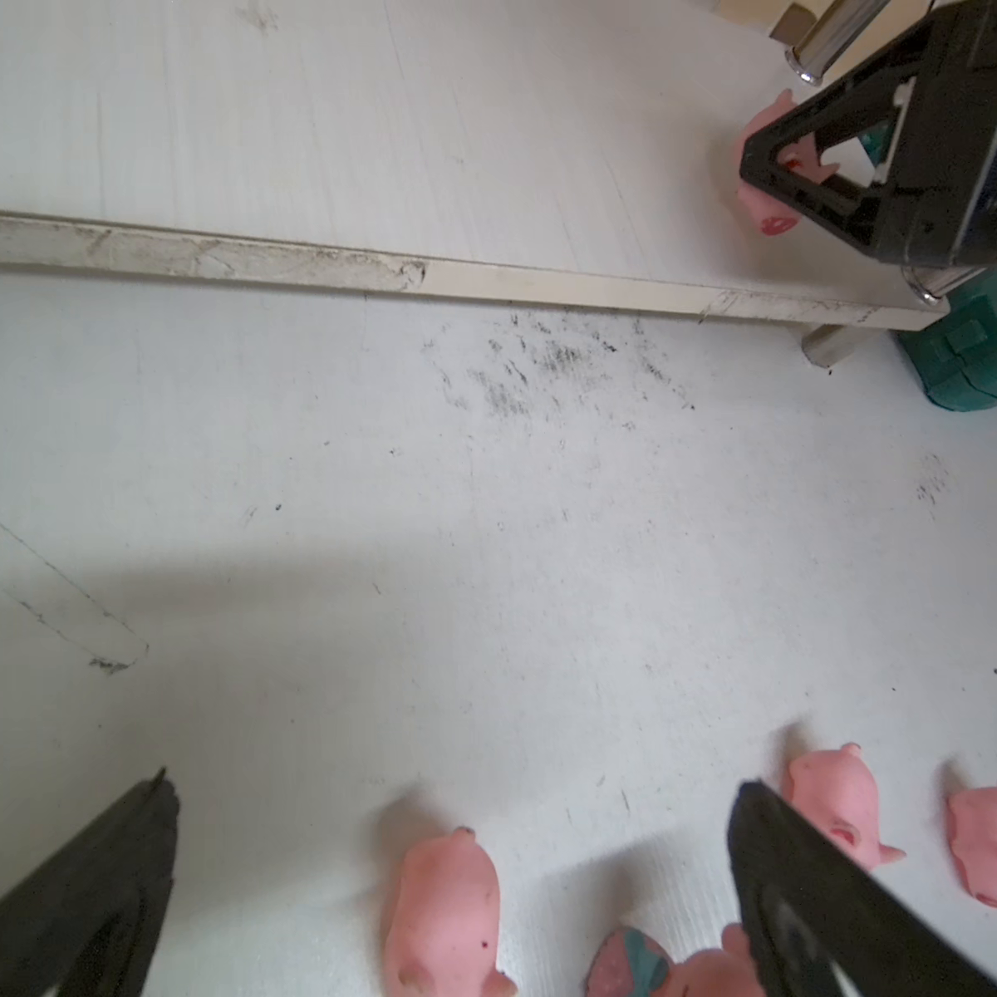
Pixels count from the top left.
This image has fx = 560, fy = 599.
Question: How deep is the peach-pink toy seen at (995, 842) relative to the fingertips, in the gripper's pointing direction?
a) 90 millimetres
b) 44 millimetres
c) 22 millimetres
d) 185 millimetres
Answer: a

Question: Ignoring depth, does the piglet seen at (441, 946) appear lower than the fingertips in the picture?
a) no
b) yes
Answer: b

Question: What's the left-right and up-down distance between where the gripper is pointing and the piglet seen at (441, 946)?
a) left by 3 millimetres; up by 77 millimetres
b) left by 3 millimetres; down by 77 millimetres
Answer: b

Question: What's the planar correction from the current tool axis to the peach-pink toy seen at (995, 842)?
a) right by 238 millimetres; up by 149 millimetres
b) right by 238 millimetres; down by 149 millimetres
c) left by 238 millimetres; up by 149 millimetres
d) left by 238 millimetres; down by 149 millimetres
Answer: b

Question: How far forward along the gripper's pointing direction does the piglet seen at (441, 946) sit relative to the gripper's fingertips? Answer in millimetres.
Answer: 18 millimetres

